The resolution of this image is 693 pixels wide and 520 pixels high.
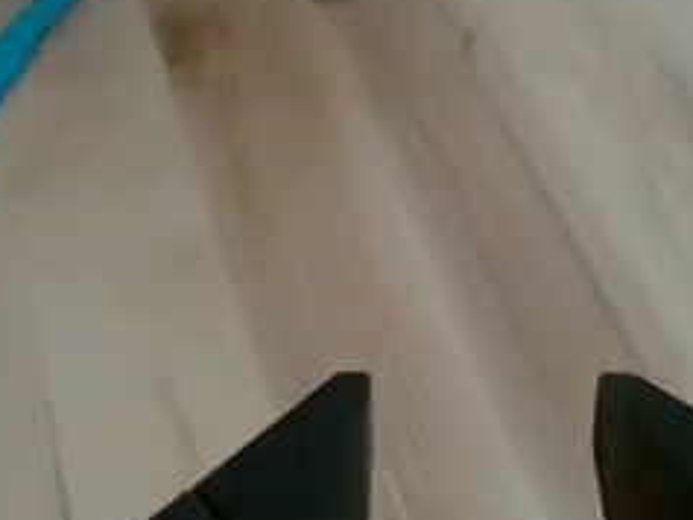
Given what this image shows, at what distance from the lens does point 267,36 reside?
25.2cm

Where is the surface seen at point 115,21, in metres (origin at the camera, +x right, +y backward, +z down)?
(-0.061, -0.256, -0.064)

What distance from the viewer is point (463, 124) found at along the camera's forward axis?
235 millimetres

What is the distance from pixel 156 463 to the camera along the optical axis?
0.19 m

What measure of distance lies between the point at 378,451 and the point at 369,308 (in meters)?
0.03

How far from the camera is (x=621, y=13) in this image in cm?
25.3

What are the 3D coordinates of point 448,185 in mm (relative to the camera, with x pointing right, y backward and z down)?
(25, -226, -18)

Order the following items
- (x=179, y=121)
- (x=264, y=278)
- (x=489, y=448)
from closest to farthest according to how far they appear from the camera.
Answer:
1. (x=489, y=448)
2. (x=264, y=278)
3. (x=179, y=121)

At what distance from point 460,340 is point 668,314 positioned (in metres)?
0.05

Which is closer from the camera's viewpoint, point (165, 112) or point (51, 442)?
point (51, 442)

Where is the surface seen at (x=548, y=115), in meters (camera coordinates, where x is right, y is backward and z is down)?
(0.051, -0.236, -0.036)

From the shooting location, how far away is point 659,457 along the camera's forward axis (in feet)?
0.27

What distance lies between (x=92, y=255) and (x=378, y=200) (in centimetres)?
6.7

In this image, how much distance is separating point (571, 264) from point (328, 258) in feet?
0.18

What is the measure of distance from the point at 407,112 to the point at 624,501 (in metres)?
0.16

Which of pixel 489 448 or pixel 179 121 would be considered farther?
pixel 179 121

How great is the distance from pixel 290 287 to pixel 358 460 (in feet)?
0.40

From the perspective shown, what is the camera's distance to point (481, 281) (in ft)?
0.70

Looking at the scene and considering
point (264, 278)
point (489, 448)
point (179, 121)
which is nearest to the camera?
point (489, 448)

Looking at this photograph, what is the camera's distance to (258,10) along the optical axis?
10.12 inches

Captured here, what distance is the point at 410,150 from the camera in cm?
23.2

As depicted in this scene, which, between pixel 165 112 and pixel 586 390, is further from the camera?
pixel 165 112

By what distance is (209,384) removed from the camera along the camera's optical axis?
201mm
